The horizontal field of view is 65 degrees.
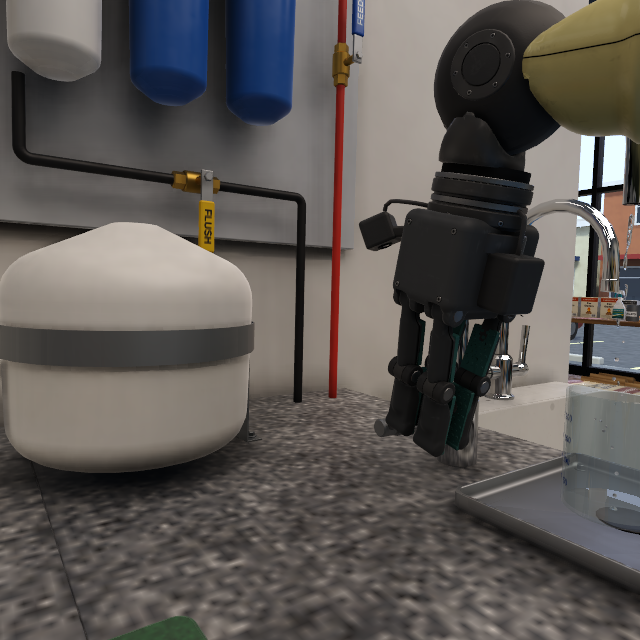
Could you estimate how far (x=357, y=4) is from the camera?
2.180 feet

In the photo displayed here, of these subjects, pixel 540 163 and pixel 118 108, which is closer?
pixel 118 108

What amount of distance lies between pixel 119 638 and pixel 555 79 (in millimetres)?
320

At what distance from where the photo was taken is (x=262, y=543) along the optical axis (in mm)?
310

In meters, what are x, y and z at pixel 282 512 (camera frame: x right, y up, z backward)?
(-0.026, -0.135, -0.354)

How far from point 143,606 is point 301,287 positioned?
479mm

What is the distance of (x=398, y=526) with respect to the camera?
33.7 centimetres

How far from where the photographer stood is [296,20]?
70.0cm

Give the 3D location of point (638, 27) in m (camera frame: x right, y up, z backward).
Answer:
(0.148, 0.136, -0.233)

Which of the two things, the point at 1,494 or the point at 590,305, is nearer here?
the point at 1,494

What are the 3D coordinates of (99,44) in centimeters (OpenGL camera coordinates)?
(-21.5, 26.9, -49.0)

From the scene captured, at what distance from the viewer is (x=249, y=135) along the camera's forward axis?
67.1cm

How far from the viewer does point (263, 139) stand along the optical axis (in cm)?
68.3

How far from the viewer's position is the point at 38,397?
35.9 centimetres

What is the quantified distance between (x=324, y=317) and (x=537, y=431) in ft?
1.504

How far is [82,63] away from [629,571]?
585 mm

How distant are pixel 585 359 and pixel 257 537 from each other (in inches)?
227.22

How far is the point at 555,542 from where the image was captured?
300 millimetres

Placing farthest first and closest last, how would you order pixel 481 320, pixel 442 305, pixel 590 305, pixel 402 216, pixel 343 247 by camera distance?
pixel 590 305 > pixel 481 320 > pixel 402 216 > pixel 343 247 > pixel 442 305

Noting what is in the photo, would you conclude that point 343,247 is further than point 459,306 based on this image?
Yes

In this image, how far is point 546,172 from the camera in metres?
1.097

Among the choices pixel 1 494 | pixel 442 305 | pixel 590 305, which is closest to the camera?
pixel 442 305

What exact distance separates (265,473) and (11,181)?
1.311 ft
